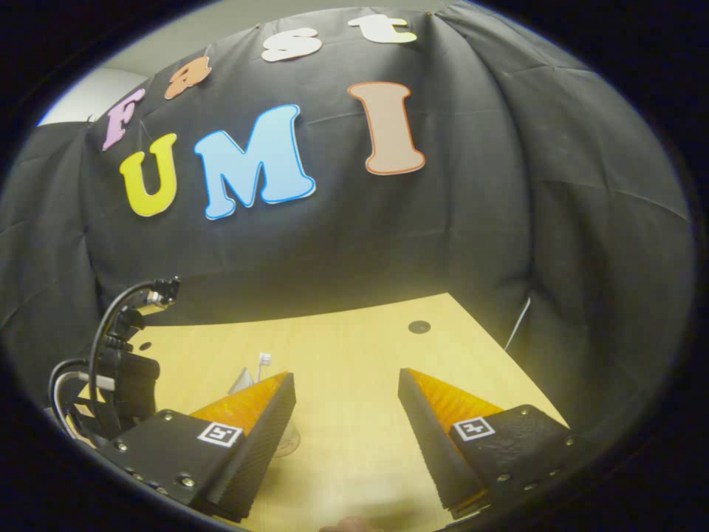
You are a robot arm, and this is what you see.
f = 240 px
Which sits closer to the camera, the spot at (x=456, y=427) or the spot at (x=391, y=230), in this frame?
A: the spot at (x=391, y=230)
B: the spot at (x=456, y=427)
B: the spot at (x=456, y=427)
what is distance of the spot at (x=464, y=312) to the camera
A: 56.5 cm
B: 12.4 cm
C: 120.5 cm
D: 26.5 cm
A: 56.5 cm
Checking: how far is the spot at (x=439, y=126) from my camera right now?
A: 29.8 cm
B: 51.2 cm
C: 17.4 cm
B: 51.2 cm
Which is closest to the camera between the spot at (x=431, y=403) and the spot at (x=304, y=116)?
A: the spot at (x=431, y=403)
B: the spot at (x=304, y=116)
A: the spot at (x=431, y=403)
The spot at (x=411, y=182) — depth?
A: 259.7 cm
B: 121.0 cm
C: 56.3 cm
C: 56.3 cm
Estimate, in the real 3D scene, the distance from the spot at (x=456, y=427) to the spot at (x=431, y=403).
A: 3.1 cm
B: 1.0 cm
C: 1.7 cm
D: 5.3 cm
A: 3.1 cm
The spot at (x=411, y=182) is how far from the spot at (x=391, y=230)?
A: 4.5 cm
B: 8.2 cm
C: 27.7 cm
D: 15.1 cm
D: 15.1 cm
